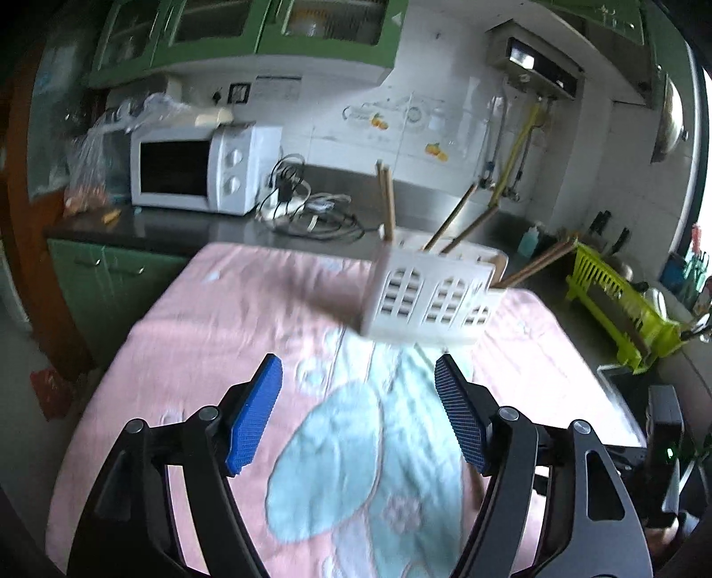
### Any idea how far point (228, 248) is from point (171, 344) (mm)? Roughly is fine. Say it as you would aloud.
Two hundred seventy millimetres.

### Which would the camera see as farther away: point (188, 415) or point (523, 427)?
Point (188, 415).

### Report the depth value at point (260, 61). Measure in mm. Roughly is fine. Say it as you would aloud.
Five hundred sixty-five millimetres.

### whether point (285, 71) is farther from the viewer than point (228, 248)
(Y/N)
Y.

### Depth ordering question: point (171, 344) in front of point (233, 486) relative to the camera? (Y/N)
N.

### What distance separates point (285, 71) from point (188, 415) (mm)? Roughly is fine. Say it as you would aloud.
One thousand thirty-eight millimetres.

